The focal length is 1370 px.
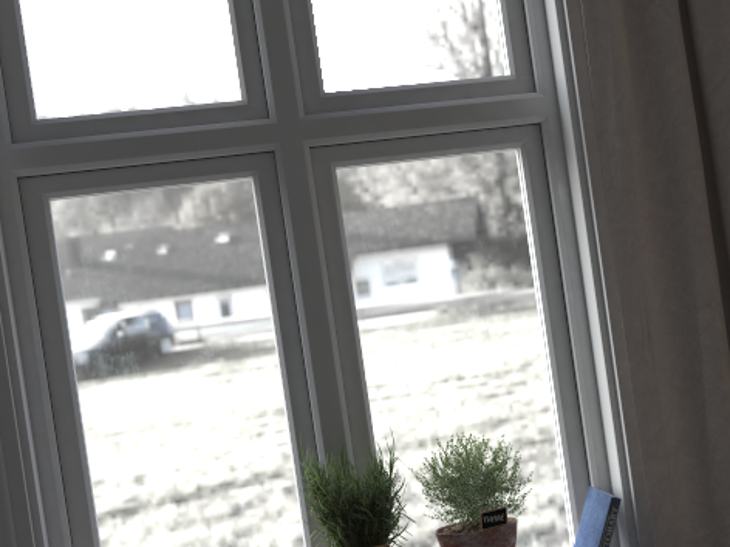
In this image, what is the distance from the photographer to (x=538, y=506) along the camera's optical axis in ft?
8.74

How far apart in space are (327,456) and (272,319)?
0.92ft

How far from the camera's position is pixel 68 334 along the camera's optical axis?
8.36 ft

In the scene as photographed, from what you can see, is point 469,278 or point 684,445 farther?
point 469,278

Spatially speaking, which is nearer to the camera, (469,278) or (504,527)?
(504,527)

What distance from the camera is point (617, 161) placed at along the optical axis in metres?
2.49

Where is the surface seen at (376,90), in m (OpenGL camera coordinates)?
(0.02, 0.35, -2.65)

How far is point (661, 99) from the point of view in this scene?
8.23 ft

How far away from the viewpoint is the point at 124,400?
8.43 feet

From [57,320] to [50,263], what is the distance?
0.34ft

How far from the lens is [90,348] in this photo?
8.42 ft

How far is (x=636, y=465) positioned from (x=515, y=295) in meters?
0.41

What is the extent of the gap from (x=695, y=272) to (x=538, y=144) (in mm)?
419

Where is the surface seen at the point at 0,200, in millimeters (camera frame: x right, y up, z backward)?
(-635, 127, -2514)

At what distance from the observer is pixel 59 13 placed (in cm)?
260

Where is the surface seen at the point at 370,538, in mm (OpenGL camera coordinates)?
(10, -477, -2462)

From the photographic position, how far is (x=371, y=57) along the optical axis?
8.77 feet

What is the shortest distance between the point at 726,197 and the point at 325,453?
34.7 inches

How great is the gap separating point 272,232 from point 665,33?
0.81 metres

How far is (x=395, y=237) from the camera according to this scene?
2.66m
